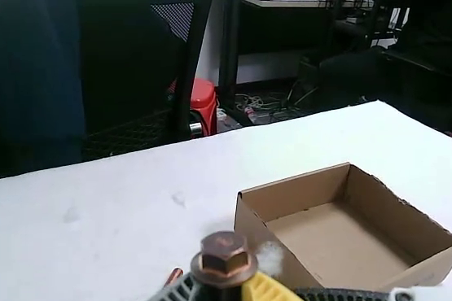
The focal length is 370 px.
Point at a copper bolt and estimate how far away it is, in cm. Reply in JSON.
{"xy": [224, 263], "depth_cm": 10.8}
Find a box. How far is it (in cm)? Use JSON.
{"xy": [345, 233], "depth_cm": 36.8}
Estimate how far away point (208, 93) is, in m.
1.279
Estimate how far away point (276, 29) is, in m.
1.820
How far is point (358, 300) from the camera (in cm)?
11.8
